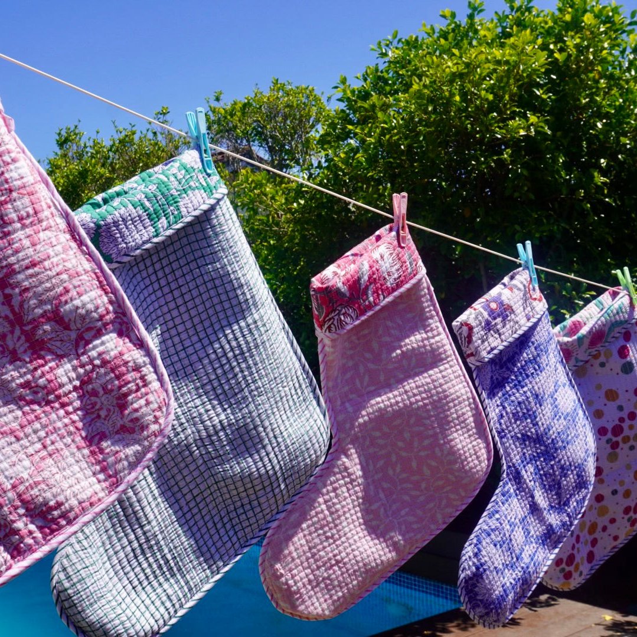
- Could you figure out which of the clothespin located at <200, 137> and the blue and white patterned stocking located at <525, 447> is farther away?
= blue and white patterned stocking
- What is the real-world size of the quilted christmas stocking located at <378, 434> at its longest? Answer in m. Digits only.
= 0.45
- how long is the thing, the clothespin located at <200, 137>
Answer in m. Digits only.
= 0.07
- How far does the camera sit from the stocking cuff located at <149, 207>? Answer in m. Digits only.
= 1.13
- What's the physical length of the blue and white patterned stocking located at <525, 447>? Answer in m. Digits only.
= 0.42
